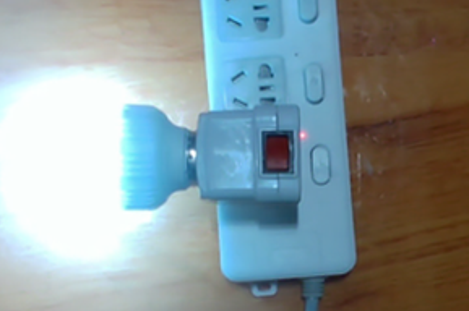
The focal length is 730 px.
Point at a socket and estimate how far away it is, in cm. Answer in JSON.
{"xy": [249, 4], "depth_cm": 37.8}
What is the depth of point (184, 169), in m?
0.330
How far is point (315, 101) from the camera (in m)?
0.375
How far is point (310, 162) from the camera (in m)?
0.375
